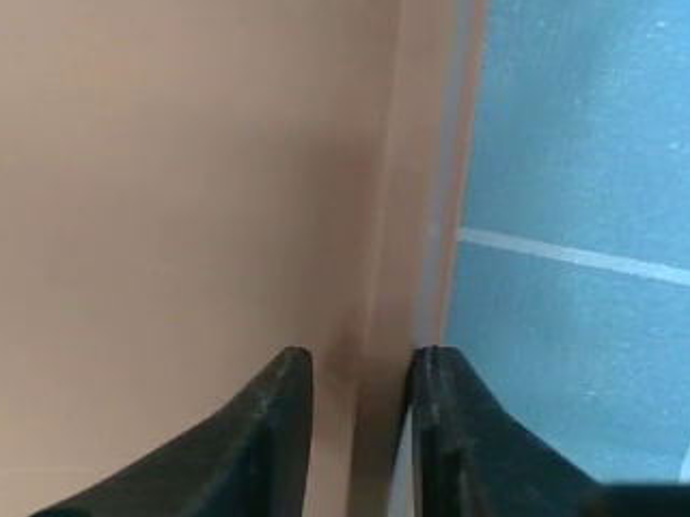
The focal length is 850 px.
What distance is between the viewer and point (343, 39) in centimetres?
14.6

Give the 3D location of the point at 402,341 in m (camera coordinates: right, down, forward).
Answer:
(0.010, 0.015, 0.150)

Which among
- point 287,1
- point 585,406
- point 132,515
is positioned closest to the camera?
point 132,515

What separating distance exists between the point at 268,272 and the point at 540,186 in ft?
0.18

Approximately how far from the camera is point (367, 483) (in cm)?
15.6

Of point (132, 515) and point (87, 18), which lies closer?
point (132, 515)

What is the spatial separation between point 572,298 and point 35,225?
0.10 metres

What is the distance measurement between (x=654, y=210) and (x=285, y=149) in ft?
0.23

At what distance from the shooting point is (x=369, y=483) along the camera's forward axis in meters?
0.16

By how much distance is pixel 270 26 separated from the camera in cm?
14.6

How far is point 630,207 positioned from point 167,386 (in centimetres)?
9.6

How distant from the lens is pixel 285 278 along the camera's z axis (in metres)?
0.16

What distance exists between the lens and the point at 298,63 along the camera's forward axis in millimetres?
148

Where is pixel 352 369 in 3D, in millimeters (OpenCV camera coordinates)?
(2, 21, 160)

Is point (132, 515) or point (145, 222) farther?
point (145, 222)

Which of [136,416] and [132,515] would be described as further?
[136,416]

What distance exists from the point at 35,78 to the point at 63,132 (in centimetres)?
1.0

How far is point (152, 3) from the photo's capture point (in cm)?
14.7

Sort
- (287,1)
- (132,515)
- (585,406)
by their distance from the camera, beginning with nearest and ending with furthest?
(132,515) → (287,1) → (585,406)

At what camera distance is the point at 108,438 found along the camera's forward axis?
174mm

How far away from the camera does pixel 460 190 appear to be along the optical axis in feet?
0.52

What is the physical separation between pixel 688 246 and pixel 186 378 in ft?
0.33

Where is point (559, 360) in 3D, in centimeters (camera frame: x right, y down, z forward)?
(4.4, 2.1, 16.9)
